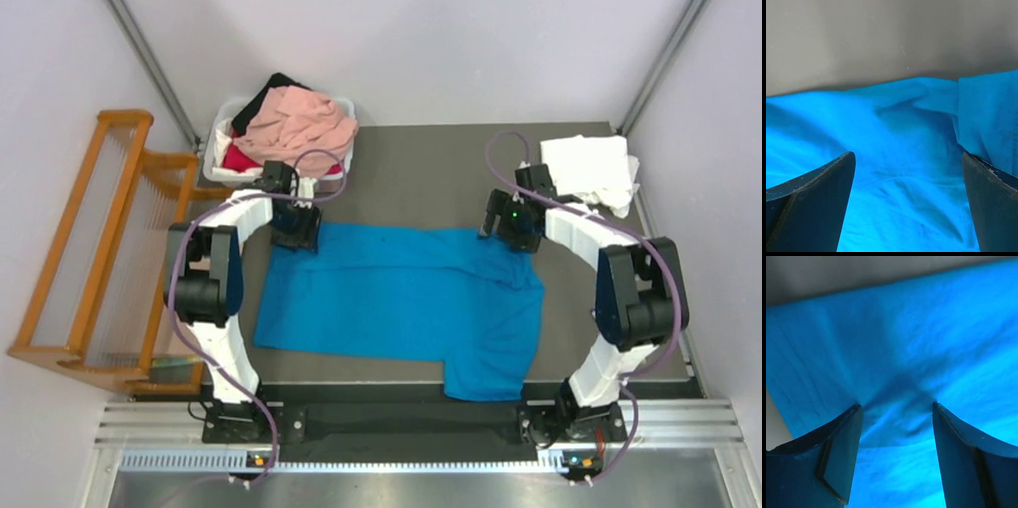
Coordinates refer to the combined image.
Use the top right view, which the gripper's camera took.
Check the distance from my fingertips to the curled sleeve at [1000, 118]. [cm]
6.8

